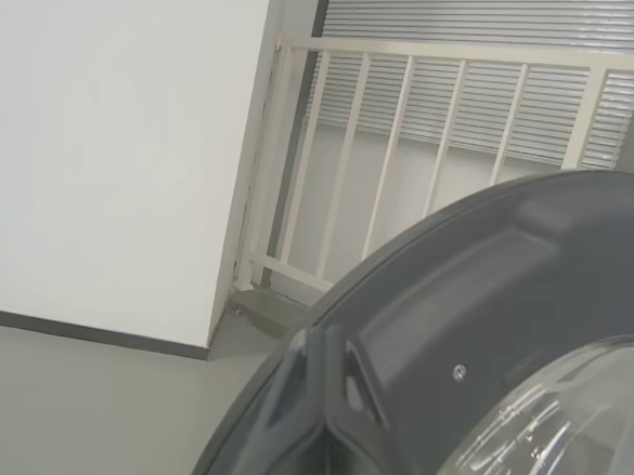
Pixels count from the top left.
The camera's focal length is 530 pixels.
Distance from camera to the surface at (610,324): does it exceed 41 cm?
no
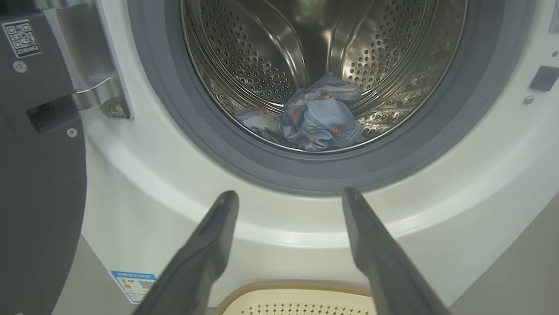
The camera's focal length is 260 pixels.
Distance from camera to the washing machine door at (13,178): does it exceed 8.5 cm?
yes
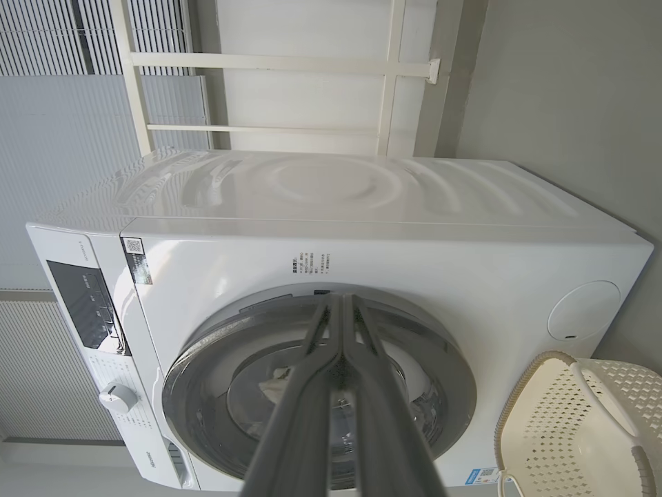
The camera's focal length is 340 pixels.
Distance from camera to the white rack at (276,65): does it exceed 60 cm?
yes
